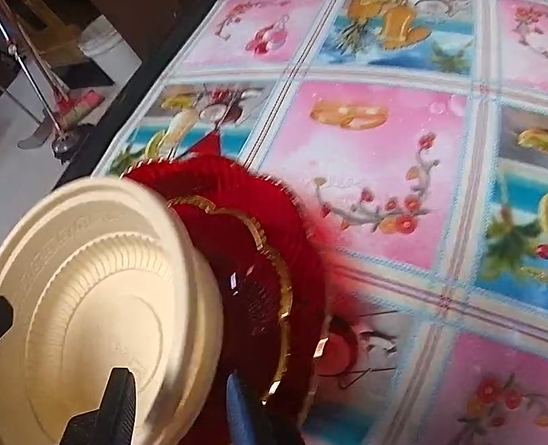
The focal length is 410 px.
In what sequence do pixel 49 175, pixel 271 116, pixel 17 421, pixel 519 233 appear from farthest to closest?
pixel 49 175, pixel 271 116, pixel 519 233, pixel 17 421

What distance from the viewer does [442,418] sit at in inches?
6.20

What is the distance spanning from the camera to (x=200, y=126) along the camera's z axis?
1.049 feet

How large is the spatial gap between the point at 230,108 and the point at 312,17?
0.132 metres

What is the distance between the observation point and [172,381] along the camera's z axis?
122 millimetres

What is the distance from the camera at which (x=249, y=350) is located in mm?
185

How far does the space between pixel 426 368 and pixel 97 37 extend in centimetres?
200.0

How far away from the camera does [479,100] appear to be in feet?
0.789

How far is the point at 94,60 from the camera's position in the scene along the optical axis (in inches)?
70.08

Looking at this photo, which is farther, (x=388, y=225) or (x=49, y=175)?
(x=49, y=175)

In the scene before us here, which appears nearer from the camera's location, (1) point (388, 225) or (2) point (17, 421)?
(2) point (17, 421)

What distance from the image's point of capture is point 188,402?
0.412 ft

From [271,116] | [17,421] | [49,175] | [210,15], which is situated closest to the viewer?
[17,421]

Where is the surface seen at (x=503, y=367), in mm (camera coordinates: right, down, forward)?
(109, 60, 159)

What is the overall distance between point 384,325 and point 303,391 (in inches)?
2.58

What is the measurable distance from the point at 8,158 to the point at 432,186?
2.651 m

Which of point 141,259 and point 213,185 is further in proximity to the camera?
point 213,185

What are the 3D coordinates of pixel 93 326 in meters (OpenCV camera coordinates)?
(-0.084, 0.049, 0.176)

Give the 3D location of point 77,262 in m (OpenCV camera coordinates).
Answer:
(-0.096, 0.019, 0.186)

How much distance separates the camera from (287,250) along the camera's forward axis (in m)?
0.188

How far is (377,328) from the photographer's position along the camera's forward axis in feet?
0.625

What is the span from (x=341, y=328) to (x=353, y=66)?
7.81 inches

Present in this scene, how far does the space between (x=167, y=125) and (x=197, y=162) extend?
5.06 inches
